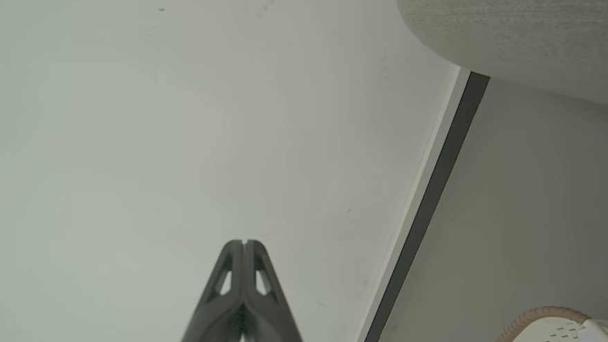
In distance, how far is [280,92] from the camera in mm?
639

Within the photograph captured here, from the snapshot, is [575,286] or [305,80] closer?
[575,286]

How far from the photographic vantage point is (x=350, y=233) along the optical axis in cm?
78.9

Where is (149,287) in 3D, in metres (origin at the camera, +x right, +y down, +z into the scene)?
(-0.368, 0.274, 0.737)

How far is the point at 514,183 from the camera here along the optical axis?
63.2cm

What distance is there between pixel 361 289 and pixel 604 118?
22.22 inches

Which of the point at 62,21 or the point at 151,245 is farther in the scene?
the point at 151,245

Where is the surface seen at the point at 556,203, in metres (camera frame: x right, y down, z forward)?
(0.372, 0.051, 0.556)

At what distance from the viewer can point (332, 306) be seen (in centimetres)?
86.8

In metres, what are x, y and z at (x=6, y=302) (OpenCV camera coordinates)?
(-0.714, 0.306, 0.670)

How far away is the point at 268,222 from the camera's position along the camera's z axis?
734 millimetres

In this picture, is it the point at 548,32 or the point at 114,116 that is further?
the point at 114,116

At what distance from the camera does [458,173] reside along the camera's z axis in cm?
76.0

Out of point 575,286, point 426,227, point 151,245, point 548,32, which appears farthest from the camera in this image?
point 426,227

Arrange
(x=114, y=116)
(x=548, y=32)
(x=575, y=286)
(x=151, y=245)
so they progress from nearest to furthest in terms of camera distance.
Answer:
(x=548, y=32) < (x=575, y=286) < (x=114, y=116) < (x=151, y=245)

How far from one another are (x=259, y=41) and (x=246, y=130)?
0.491 feet

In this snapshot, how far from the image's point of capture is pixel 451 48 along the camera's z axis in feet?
1.179

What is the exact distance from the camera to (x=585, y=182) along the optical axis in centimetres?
52.1

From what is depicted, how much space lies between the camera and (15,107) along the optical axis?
1.781ft

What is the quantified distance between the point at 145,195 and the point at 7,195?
27.5 cm

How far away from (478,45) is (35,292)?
3.066ft

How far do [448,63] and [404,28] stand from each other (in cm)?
10.8

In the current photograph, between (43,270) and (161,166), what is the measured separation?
0.389 m
